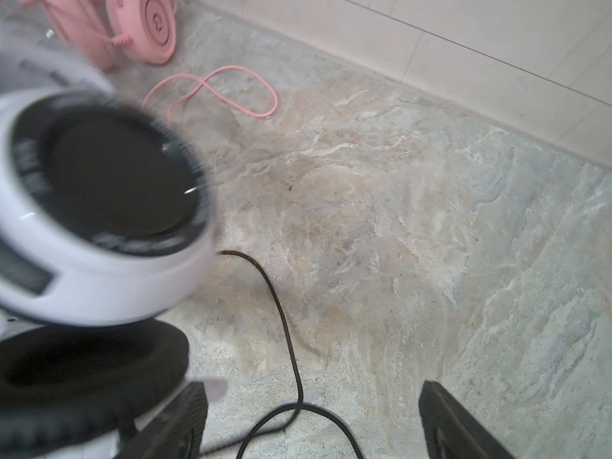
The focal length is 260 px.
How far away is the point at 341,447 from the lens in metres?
0.267

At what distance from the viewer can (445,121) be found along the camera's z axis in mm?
476

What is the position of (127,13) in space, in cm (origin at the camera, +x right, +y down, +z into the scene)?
(-23.7, -26.7, 37.4)

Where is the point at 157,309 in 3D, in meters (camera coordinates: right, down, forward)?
(-0.070, 0.035, 0.124)

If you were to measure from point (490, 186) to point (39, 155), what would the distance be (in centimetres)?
51.7

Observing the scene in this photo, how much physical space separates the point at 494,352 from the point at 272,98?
474 millimetres

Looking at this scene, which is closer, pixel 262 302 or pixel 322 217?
pixel 262 302

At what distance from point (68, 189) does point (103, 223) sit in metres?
0.016

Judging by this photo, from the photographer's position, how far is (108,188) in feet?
0.373

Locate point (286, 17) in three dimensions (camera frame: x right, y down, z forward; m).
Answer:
(-0.036, -0.370, 0.521)

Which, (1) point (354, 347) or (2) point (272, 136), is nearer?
(1) point (354, 347)

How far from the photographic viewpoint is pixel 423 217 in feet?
1.285

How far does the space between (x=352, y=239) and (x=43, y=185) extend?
312 millimetres

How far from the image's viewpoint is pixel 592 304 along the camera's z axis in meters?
0.363

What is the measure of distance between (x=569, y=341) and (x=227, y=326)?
0.446 meters

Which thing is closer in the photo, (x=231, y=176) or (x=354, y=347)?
(x=354, y=347)

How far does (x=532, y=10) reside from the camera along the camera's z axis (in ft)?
1.270

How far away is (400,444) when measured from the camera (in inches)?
10.75

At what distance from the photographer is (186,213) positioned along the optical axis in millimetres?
135

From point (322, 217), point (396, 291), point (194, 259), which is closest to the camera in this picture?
point (194, 259)

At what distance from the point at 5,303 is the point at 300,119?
40.8 cm

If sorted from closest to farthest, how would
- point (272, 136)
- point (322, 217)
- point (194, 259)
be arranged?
point (194, 259)
point (322, 217)
point (272, 136)

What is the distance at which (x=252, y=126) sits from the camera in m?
0.426
